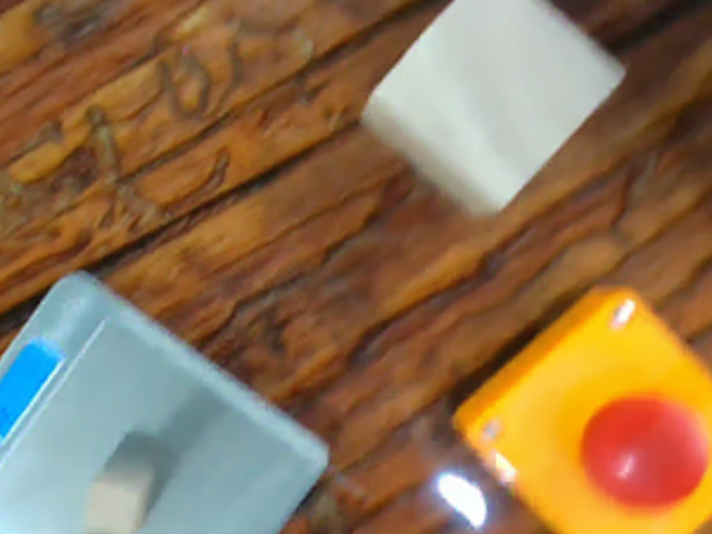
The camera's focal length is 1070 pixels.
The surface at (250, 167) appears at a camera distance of 41.9 cm.
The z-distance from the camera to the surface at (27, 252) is 41.2 cm.
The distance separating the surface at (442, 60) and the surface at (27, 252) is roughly 17.5 cm.
